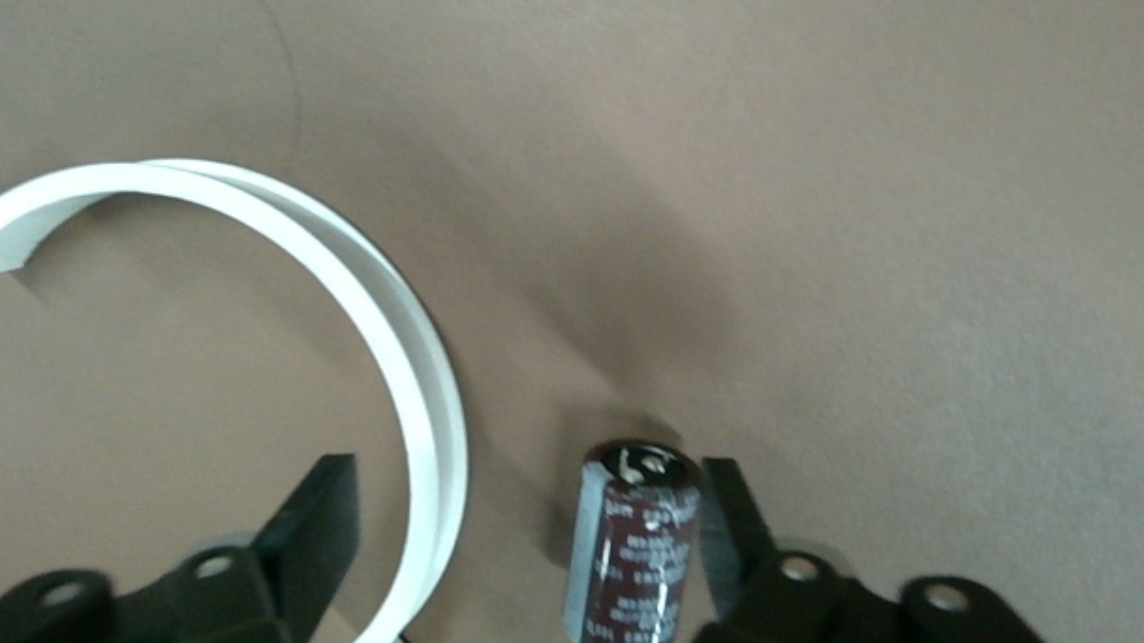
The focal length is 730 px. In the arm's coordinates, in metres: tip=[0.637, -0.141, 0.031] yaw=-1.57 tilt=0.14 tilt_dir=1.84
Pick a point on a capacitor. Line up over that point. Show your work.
Capacitor: at (633, 549)
Going straight down, the gripper lands at: (554, 442)
Error right in the picture ~ 0.024 m
Error up in the picture ~ -0.014 m
Picture right, in the arm's axes = (cos(yaw), sin(yaw)) = (cos(-1.57), sin(-1.57)) = (0.001, -1.000)
Picture up, in the arm's axes = (-sin(yaw), cos(yaw)) = (1.000, 0.001)
Move = error right * picture right + error up * picture up = 0.024 * (0.001, -1.000) + (-0.014) * (1.000, 0.001) = (-0.014, -0.024) m
Target = tip + move = (0.637, -0.141) + (-0.014, -0.024) = (0.623, -0.165) m
Distance to move = sqrt((-0.014)**2 + (-0.024)**2) = 0.028 m
Lined up before moving (within 0.02 m)? 0.028 >= 0.02, so no
